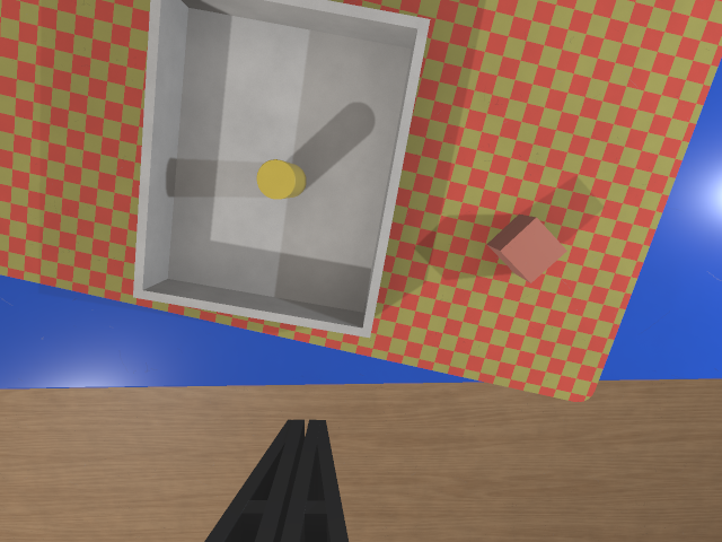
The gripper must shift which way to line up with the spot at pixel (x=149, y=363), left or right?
Left
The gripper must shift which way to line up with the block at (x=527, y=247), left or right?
Right
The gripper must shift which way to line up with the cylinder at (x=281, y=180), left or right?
Left
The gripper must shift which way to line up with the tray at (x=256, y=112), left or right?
Left
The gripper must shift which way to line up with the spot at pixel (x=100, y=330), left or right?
Left
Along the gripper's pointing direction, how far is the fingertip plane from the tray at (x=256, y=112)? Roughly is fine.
About 27cm
